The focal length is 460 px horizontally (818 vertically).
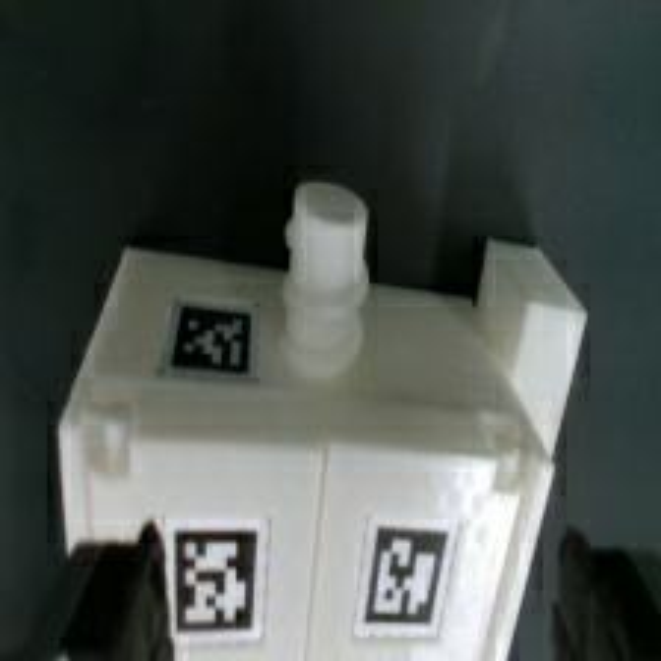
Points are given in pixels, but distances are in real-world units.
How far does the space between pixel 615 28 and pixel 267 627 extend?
15.3 centimetres

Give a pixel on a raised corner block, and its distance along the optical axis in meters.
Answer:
(532, 296), 0.145 meters

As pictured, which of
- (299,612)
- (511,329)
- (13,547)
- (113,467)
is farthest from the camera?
(13,547)

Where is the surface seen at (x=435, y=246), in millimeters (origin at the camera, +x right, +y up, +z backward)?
(36, 16, -166)

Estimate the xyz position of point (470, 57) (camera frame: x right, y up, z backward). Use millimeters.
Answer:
(43, 48, -150)

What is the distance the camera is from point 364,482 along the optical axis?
0.117 m

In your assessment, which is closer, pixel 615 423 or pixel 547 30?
pixel 547 30

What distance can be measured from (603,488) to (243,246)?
16.7 cm

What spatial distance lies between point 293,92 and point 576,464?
150 mm

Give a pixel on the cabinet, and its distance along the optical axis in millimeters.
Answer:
[296,444], 112 millimeters

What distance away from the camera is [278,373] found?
0.412ft

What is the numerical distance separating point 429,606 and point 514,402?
4.1cm

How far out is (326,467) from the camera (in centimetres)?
11.5

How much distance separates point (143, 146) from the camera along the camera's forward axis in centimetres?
14.4

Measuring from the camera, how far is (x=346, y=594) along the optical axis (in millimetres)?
128

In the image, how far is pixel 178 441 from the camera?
0.107 metres

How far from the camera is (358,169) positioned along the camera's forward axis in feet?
0.508

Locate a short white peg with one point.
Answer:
[326,261]

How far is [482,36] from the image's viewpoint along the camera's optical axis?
149 millimetres
